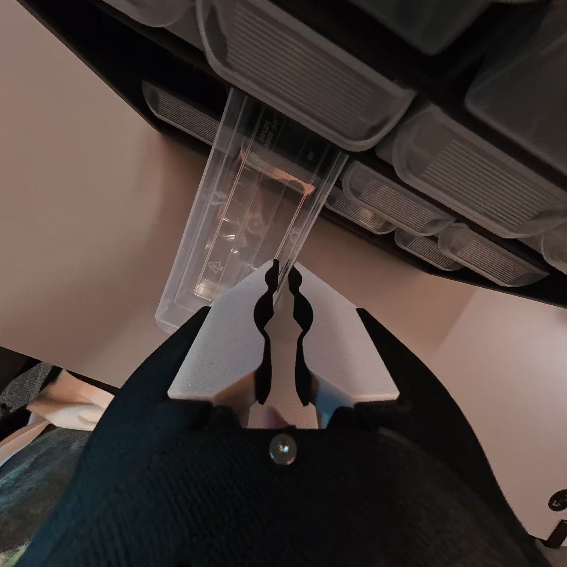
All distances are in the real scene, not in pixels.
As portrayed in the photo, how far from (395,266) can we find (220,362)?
20.1cm

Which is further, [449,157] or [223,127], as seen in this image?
[223,127]

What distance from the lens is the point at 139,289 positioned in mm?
212

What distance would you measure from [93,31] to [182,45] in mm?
46

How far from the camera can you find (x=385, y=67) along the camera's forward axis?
5.3 centimetres

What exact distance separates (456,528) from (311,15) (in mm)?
100

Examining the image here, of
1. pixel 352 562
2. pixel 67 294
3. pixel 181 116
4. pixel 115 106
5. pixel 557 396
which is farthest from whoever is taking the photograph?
pixel 557 396

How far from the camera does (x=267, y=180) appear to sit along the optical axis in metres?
0.156

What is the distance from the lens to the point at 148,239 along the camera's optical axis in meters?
0.204

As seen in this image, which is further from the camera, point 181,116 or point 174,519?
point 181,116

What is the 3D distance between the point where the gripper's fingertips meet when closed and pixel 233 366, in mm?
92

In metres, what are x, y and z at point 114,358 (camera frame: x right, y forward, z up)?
(-0.159, 0.224, -0.071)

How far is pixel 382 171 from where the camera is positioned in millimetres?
101

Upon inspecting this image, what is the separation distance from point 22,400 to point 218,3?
2.378 ft

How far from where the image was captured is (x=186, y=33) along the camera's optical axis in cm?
7.7

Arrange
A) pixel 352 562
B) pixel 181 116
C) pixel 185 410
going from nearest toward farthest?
pixel 352 562 < pixel 185 410 < pixel 181 116

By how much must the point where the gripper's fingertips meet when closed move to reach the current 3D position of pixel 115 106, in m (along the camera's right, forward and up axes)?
(-0.129, 0.030, 0.121)

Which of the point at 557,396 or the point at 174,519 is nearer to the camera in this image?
the point at 174,519

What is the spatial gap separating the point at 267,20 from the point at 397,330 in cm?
24.4

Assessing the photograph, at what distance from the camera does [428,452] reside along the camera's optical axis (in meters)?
0.053

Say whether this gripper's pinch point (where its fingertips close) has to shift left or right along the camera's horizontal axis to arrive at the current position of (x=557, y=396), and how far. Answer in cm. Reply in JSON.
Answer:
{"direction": "right", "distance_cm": 31.1}

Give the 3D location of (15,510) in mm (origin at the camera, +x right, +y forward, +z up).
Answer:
(-233, 207, -198)

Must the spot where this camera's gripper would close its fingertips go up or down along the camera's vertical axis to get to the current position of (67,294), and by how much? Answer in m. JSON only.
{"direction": "down", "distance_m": 0.024}

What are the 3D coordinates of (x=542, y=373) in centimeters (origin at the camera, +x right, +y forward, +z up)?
(28.5, 26.2, -9.9)

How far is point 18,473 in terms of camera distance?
0.236 m

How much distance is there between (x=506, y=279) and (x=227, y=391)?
15.3cm

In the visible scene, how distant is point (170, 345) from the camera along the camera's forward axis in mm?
78
